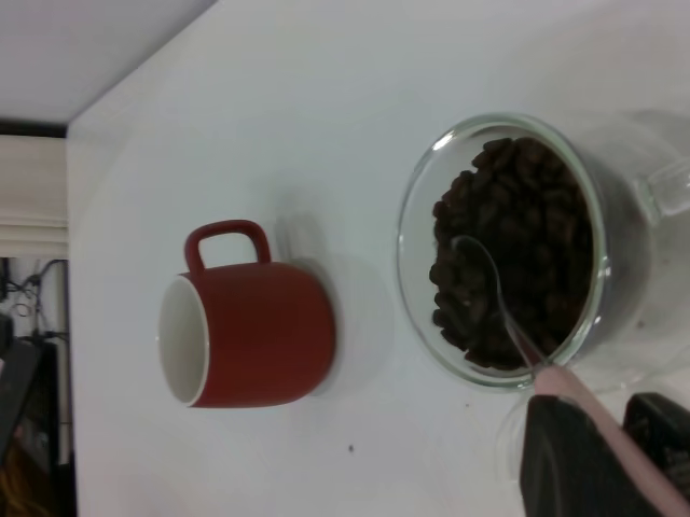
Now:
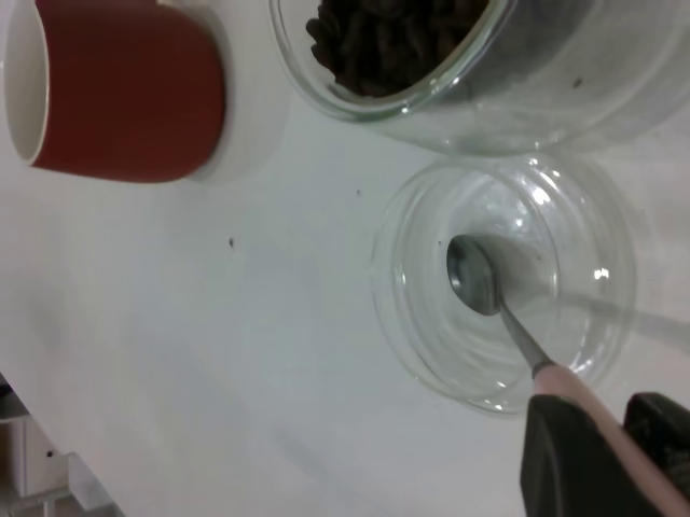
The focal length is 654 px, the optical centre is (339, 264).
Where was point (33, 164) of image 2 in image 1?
[192, 405]
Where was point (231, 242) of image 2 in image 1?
[350, 448]
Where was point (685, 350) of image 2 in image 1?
out of view
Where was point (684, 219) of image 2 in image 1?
out of view
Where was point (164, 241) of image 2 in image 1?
[284, 450]
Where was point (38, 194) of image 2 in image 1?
[155, 409]
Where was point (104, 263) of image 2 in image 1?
[224, 471]
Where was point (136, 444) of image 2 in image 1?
out of view
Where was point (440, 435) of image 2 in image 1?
out of view
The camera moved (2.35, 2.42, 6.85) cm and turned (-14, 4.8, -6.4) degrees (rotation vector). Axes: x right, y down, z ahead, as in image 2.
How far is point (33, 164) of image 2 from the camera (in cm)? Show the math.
Match in image 1: (192, 405)
Lens distortion: small
Without the rotation = (192, 405) rotated by (14, -4.8, 6.4) degrees = (130, 224)
Parallax in x = 130 − 33 = 97 px
Pixels from centre = 130 − 339 = -209 px
Depth = (focal length × move right − pixels from centre × move ahead) ÷ parallax = (654 × 2.35 − (-209) × 6.85) ÷ 97 = (1536.9 − (-1431.65)) ÷ 97 = 2968.55 ÷ 97 = 30.6 cm
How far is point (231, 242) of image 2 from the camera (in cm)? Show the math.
Match in image 1: (350, 448)
Lens distortion: small
Without the rotation = (350, 448) rotated by (14, -4.8, 6.4) degrees = (284, 281)
Parallax in x = 284 − 231 = 53 px
Pixels from centre = 284 − 339 = -55 px
Depth = (focal length × move right − pixels from centre × move ahead) ÷ parallax = (654 × 2.35 − (-55) × 6.85) ÷ 53 = (1536.9 − (-376.75)) ÷ 53 = 1913.65 ÷ 53 = 36.1 cm
